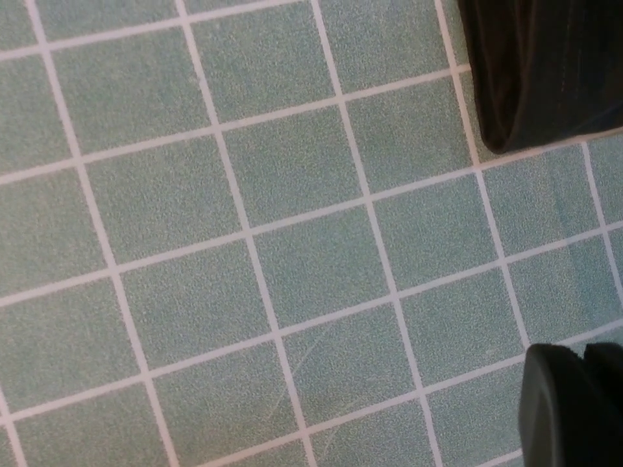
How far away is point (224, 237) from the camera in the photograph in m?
0.215

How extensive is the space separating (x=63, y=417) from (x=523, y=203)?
0.189 meters

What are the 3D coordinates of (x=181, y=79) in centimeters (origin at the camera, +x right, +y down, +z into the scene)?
(-4.5, -5.4, 21.1)

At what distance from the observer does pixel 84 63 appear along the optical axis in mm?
204

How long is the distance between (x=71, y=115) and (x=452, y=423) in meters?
0.182

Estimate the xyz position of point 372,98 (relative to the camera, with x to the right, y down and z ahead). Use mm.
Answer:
(23, -51, 221)

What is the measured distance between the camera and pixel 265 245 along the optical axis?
0.218 metres

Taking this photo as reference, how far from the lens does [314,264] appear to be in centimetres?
22.1

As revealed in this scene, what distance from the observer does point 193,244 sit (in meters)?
0.212

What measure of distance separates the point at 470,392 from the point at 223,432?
9.8cm

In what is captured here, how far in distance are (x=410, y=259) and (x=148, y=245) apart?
9.7 cm

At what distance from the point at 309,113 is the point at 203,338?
0.091m

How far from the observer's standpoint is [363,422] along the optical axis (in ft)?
0.742

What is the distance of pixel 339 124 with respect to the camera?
22.0 cm

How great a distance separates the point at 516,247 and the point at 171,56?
0.150 metres

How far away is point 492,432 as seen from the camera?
23.4 cm

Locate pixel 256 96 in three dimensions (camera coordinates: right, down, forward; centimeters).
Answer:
(-2.0, -5.0, 21.6)

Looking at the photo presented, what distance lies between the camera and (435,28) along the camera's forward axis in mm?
224
